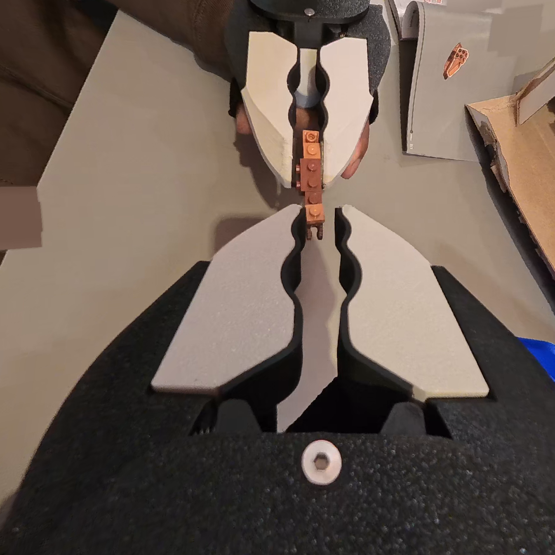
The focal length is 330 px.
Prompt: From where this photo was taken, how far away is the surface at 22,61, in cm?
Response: 27.2 centimetres.

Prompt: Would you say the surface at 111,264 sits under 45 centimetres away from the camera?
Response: Yes.

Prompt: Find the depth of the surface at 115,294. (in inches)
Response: 10.7 inches.

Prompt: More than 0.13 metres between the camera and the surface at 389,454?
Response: No.

